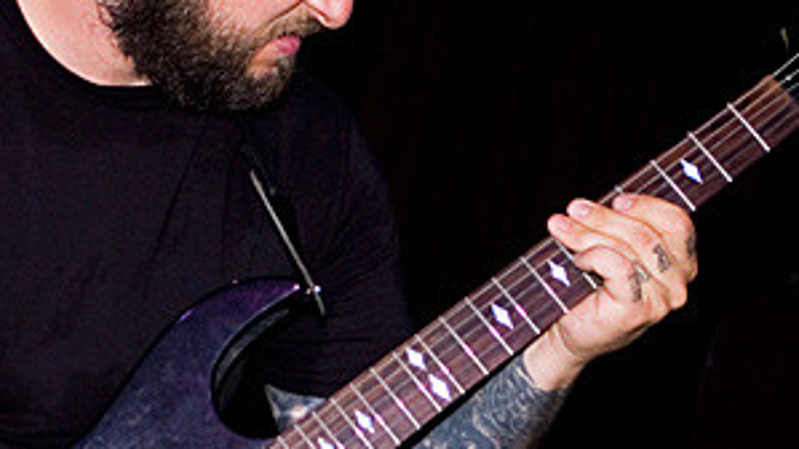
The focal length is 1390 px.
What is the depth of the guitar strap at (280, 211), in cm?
222.9
